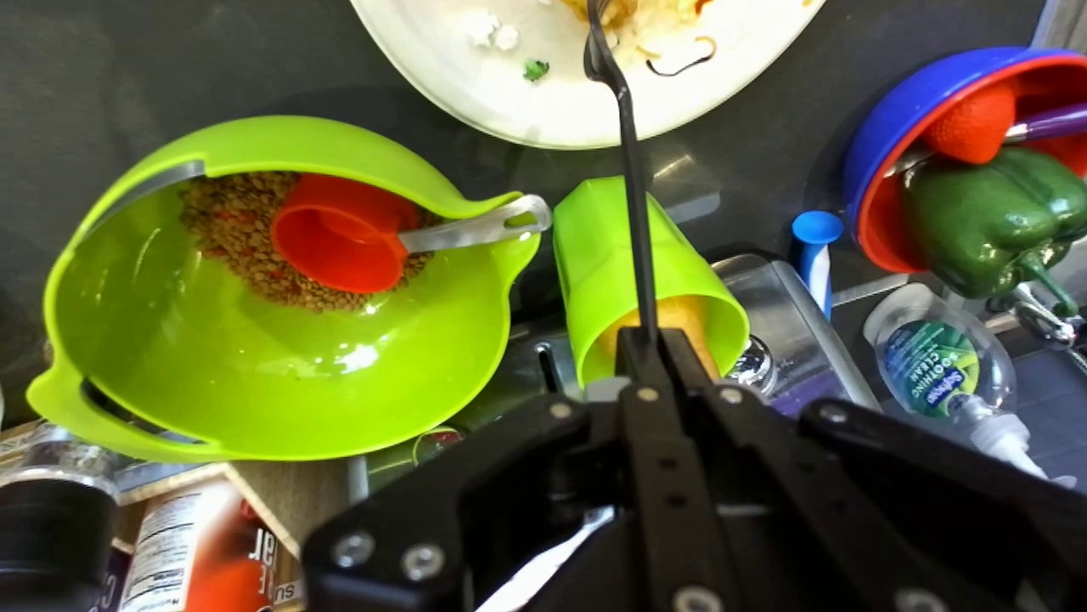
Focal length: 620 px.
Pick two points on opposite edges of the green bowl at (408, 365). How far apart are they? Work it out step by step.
True size ≈ 18.0 cm
Edge pixels: (72, 235), (493, 372)
Size in pixels = sqrt((493 - 72)^2 + (372 - 235)^2) = 443 px
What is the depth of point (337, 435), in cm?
33.9
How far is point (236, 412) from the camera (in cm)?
32.6
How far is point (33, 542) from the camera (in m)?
0.269
